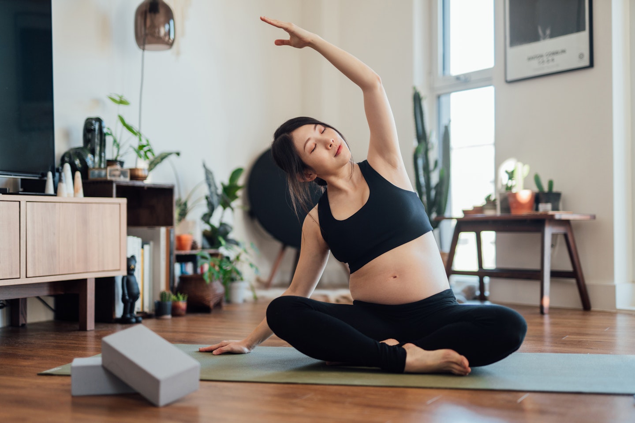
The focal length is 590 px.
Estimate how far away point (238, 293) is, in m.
3.572
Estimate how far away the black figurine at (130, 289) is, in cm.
271.9
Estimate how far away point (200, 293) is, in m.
3.150
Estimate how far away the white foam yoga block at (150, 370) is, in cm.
125.0
